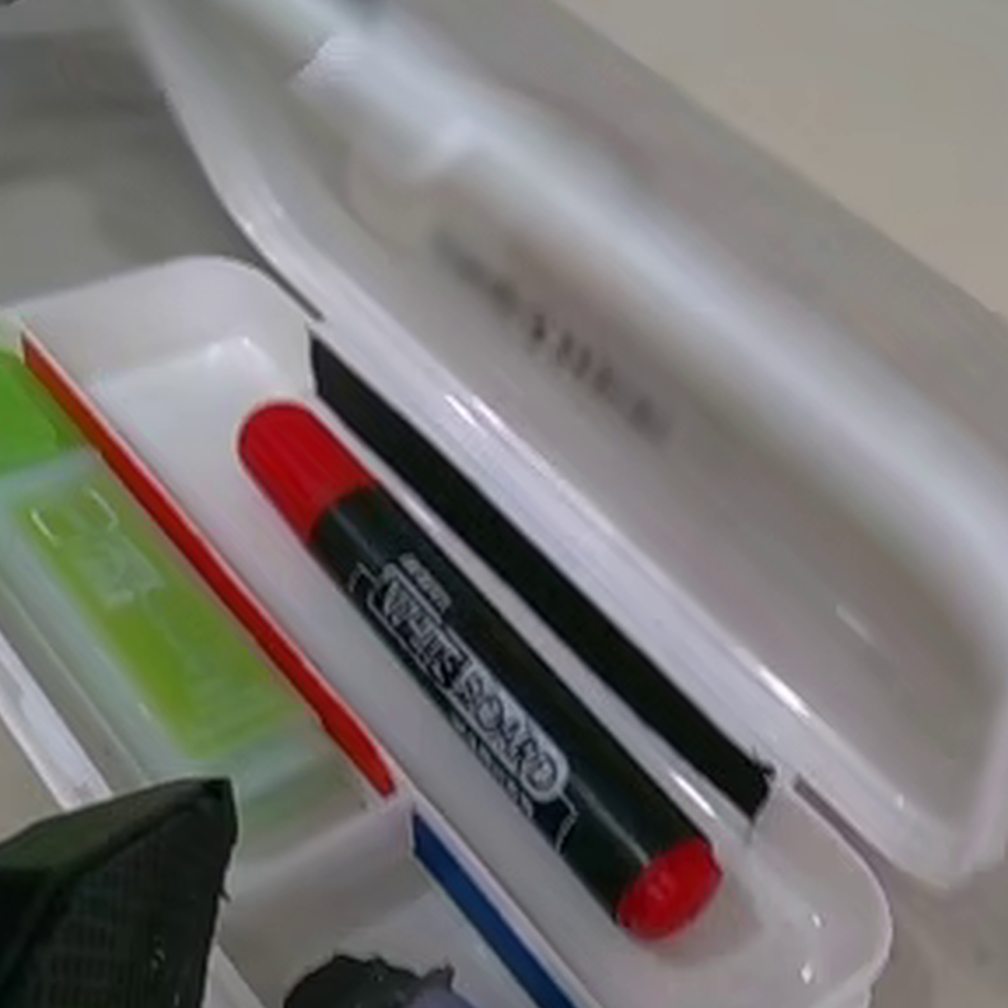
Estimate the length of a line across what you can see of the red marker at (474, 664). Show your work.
Physical span ≈ 1.6 cm
Edges: (437, 699), (512, 630)
Span in the image = √((512 - 437)² + (699 - 630)²) = 102 px
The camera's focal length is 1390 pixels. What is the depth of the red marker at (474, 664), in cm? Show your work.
Depth = focal length · physical span / span in the image = 1390 · 1.6 / 102 = 21.8 cm
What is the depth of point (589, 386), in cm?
23.1
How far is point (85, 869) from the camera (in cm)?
7.6
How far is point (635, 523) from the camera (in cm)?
23.4
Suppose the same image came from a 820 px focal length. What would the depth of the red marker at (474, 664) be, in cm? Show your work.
Depth = focal length · physical span / span in the image = 820 · 1.6 / 102 = 12.9 cm
